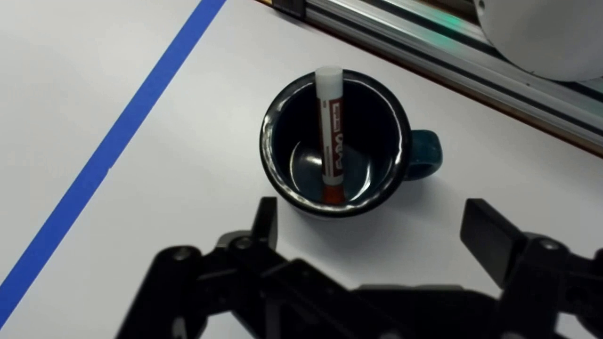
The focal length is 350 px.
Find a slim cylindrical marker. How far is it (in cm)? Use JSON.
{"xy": [330, 74], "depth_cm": 22.7}
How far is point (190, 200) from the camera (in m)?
0.32
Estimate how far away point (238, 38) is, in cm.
35.8
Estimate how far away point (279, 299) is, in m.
0.09
